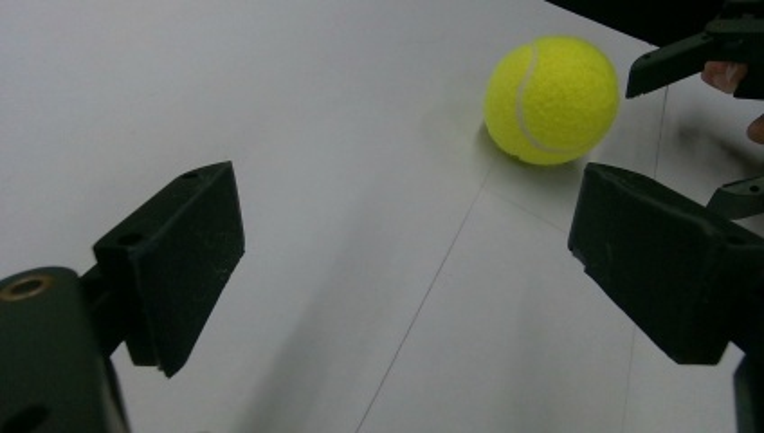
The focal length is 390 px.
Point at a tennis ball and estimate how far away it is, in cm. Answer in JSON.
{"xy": [550, 109], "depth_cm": 18.2}
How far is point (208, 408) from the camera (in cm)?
13.2
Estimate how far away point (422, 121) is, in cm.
23.3
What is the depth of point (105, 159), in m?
0.180
